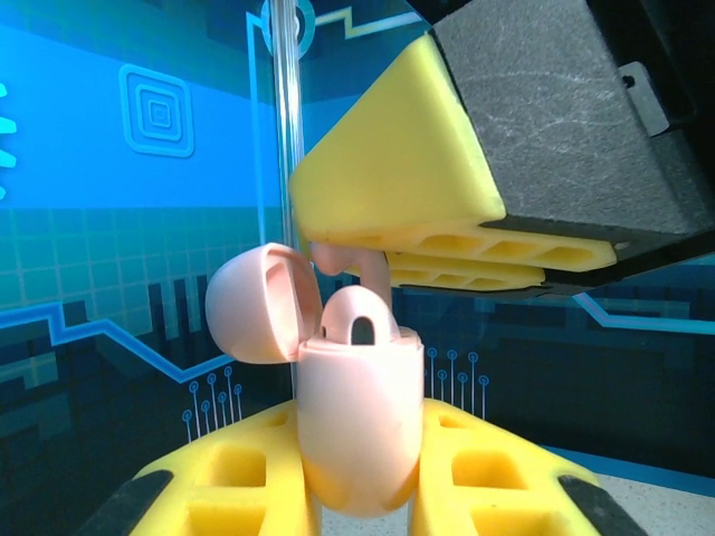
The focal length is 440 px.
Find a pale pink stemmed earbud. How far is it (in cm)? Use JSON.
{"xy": [363, 262], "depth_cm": 9.0}
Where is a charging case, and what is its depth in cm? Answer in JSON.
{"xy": [358, 424], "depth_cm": 6.1}
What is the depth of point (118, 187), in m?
0.56
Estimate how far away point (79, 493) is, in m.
0.52
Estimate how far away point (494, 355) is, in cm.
72.8
